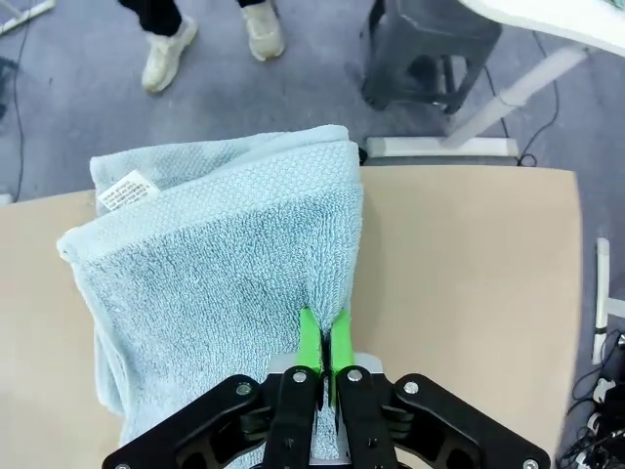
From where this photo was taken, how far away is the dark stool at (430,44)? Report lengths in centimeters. 70.6 cm
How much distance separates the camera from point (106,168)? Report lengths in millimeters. 172 mm
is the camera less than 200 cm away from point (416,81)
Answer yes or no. yes
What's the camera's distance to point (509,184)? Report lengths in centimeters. 19.3 cm
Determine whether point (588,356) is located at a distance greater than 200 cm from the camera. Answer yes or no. no
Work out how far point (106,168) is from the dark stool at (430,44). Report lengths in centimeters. 78.1 cm
